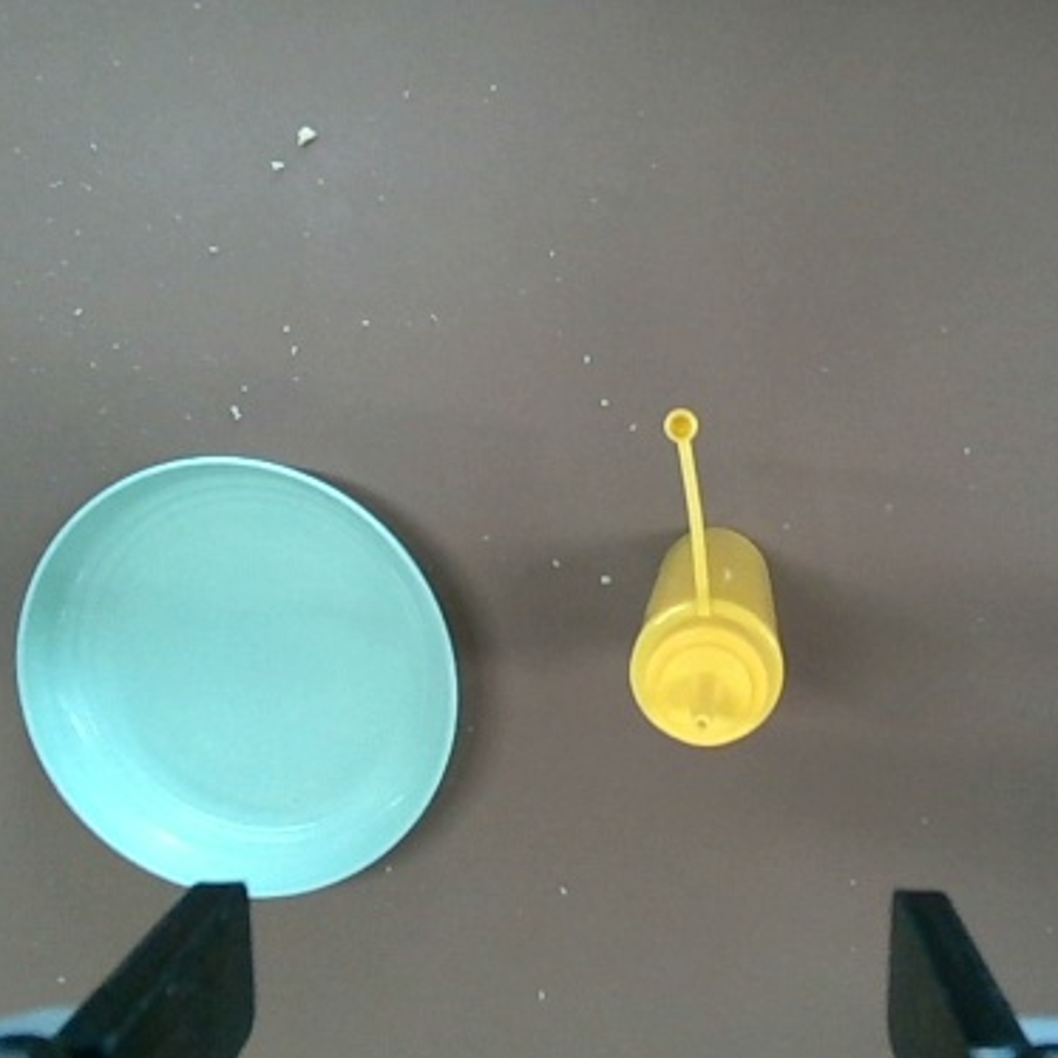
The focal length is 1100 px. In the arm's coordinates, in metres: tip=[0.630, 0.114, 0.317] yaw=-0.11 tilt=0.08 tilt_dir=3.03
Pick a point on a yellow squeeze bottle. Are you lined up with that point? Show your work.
Yellow squeeze bottle: at (707, 667)
Spot straight below the gripper: (660, 644)
Offset right in the picture ≈ 0.015 m
Offset up in the picture ≈ -0.006 m
Picture right, in the arm's axes = (cos(yaw), sin(yaw)) = (cos(-0.11), sin(-0.11)) = (0.994, -0.110)
Picture up, in the arm's axes = (-sin(yaw), cos(yaw)) = (0.110, 0.994)
Move = offset right * picture right + offset up * picture up = 0.015 * (0.994, -0.110) + (-0.006) * (0.110, 0.994) = (0.014, -0.008) m
Goal = tip + move = (0.630, 0.114) + (0.014, -0.008) = (0.644, 0.106) m
Length of the move = sqrt(0.014^2 + (-0.008)^2) = 0.016 m
Lined up (within 0.02 m)? 0.016 < 0.02, so yes
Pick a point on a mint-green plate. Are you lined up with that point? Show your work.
Mint-green plate: at (239, 673)
Spot straight below the gripper: (660, 644)
Offset right in the picture ≈ -0.201 m
Offset up in the picture ≈ -0.047 m
Picture right, in the arm's axes = (cos(yaw), sin(yaw)) = (cos(-0.11), sin(-0.11)) = (0.994, -0.110)
Picture up, in the arm's axes = (-sin(yaw), cos(yaw)) = (0.110, 0.994)
Move = offset right * picture right + offset up * picture up = -0.201 * (0.994, -0.110) + (-0.047) * (0.110, 0.994) = (-0.205, -0.025) m
Goal = tip + move = (0.630, 0.114) + (-0.205, -0.025) = (0.425, 0.089) m
Length of the move = sqrt((-0.205)^2 + (-0.025)^2) = 0.207 m
Lined up (within 0.02 m)? 0.207 >= 0.02, so no
